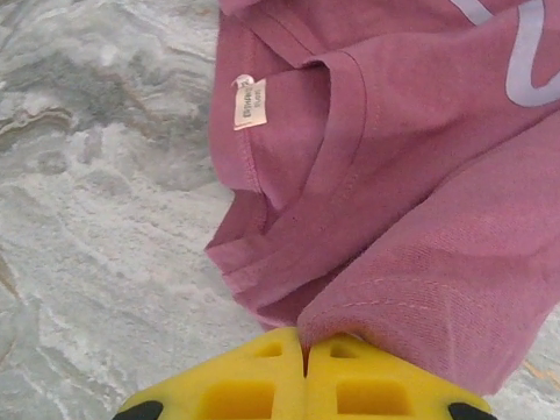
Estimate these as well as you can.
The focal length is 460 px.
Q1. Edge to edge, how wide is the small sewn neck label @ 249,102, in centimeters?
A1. 1.6

